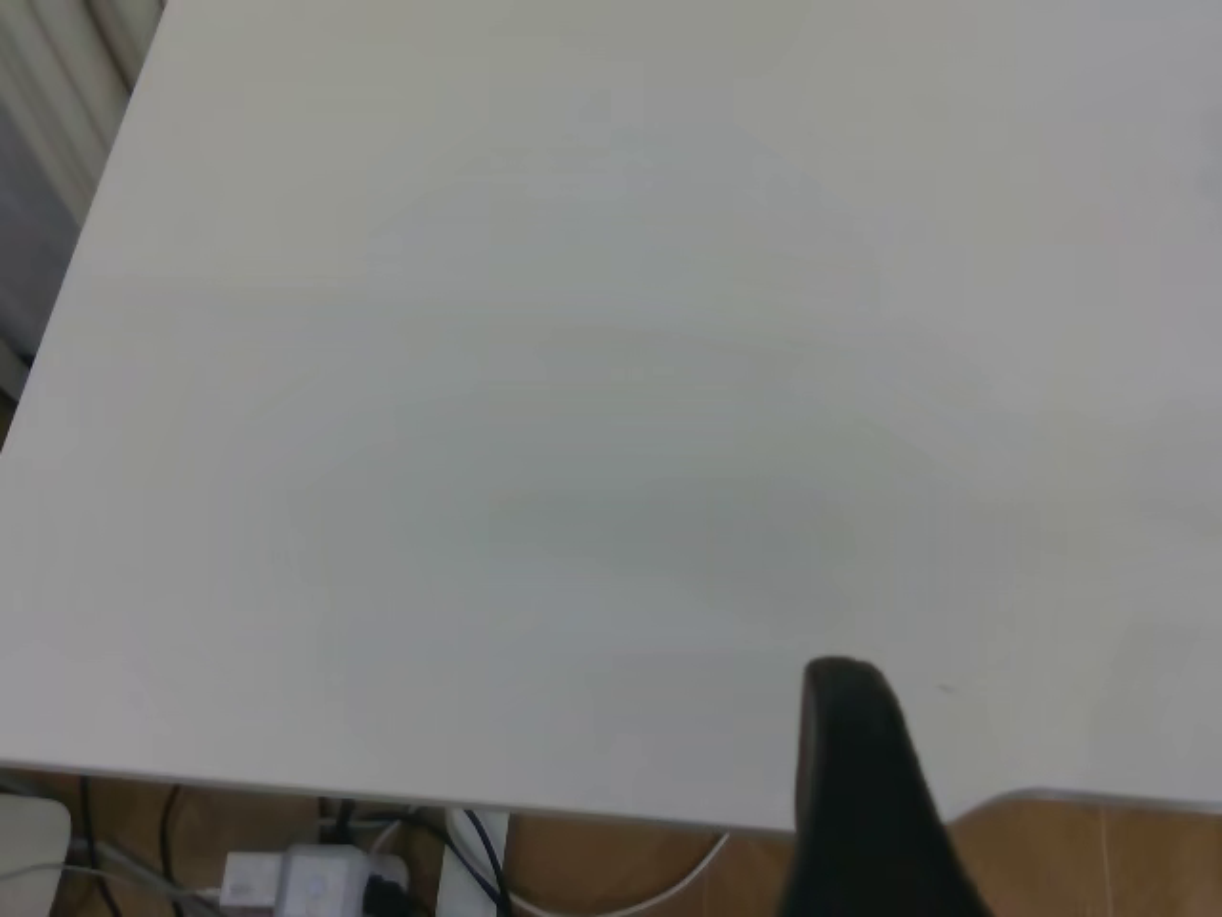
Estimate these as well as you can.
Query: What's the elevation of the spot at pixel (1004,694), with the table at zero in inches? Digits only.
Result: 0.0
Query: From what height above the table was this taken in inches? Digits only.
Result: 18.3
